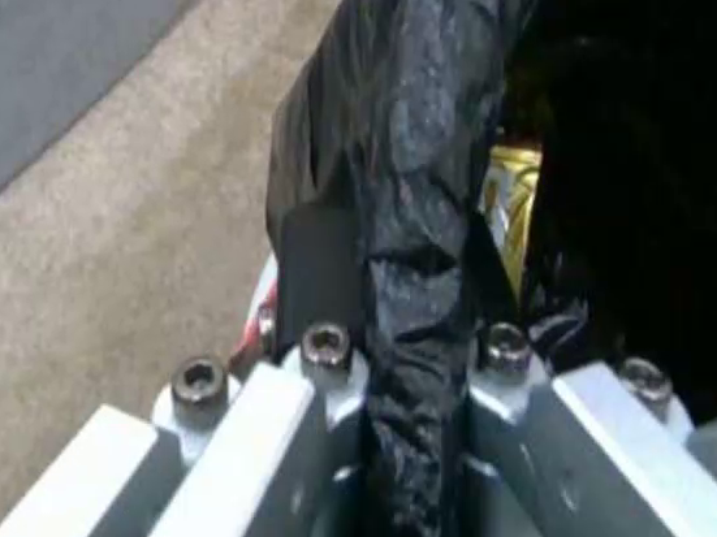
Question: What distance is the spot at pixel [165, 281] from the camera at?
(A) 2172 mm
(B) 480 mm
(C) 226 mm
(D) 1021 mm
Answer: (B) 480 mm

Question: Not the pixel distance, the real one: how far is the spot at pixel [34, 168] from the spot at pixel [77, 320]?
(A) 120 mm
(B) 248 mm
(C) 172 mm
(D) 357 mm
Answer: (A) 120 mm

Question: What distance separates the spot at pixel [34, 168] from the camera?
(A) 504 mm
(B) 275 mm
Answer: (A) 504 mm

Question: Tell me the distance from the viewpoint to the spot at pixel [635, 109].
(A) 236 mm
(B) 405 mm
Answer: (A) 236 mm

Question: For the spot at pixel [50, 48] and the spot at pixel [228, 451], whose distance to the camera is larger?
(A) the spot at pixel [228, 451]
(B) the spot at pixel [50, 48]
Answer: (B) the spot at pixel [50, 48]

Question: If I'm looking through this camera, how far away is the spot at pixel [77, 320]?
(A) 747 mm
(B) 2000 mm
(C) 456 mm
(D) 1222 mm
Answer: (C) 456 mm

